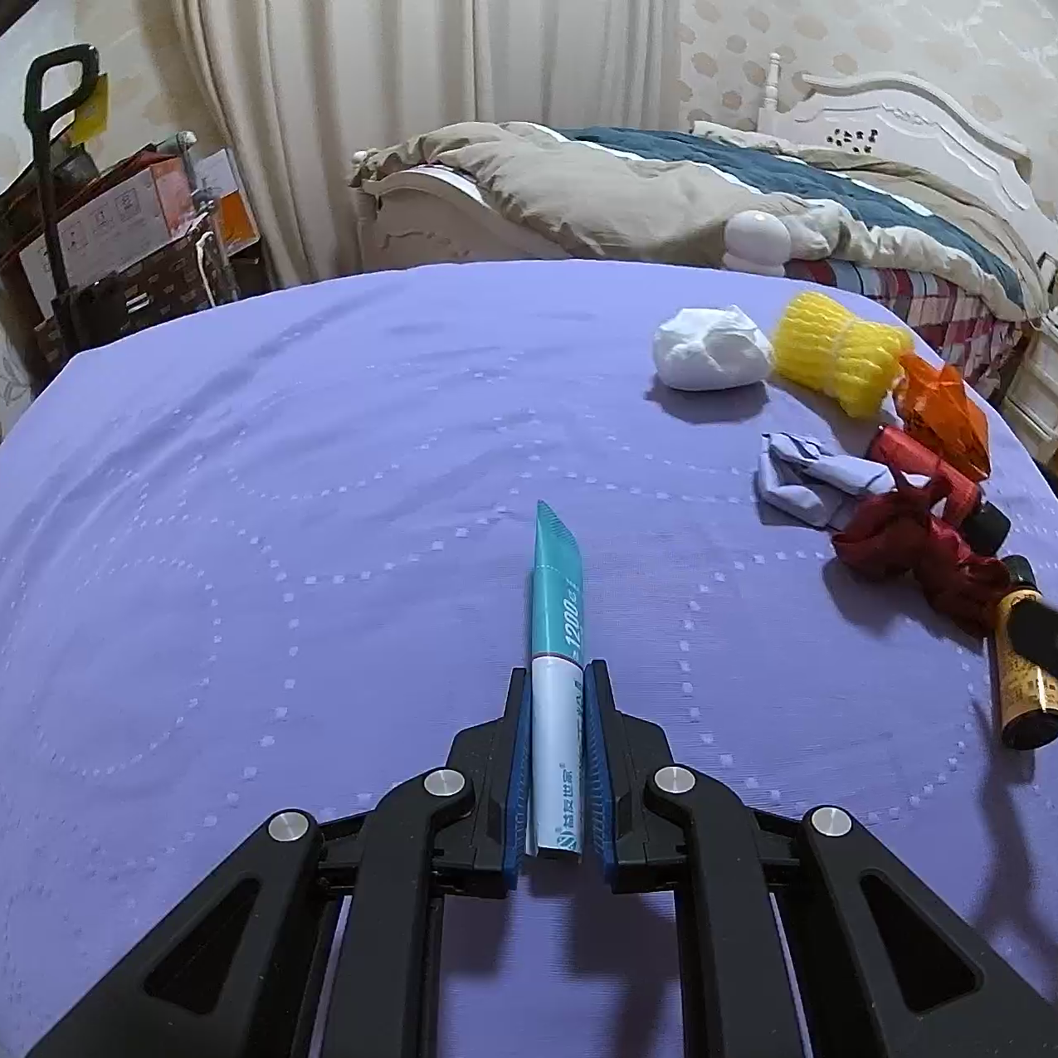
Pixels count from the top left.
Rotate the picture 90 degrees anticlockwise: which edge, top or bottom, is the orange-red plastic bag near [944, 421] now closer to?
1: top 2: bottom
1: top
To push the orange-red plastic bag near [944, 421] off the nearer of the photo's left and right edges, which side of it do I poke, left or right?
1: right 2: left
2: left
